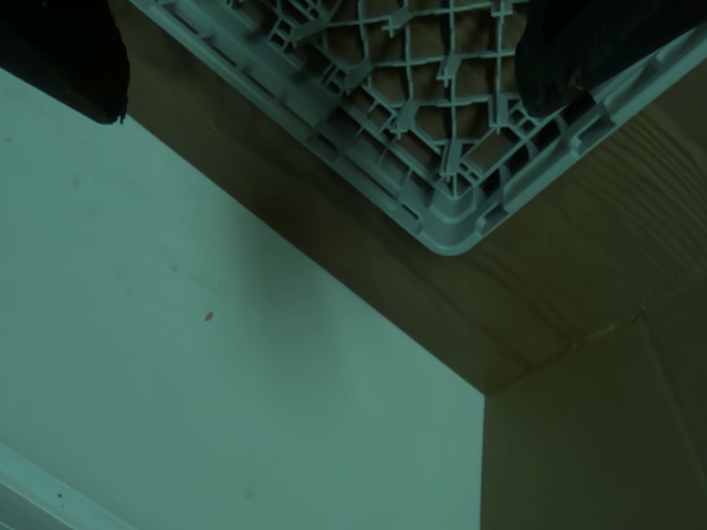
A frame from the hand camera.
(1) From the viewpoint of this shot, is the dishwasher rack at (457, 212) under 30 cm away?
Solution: no
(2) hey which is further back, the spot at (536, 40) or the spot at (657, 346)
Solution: the spot at (657, 346)
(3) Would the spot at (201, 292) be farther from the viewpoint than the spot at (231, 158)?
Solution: no
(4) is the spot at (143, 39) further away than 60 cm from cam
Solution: no
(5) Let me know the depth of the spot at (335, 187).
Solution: about 53.0 cm
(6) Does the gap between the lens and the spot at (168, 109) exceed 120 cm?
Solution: no
